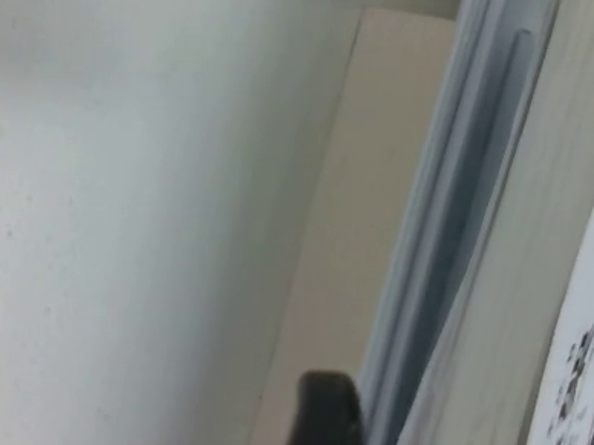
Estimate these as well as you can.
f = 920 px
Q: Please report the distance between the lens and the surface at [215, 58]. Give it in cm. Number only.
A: 18.7
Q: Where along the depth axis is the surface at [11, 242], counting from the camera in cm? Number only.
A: 14.8
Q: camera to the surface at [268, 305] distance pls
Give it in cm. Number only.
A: 23.8
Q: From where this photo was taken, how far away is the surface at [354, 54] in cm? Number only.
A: 24.1
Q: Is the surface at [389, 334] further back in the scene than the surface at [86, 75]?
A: Yes.
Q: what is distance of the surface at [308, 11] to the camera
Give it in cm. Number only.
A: 21.5
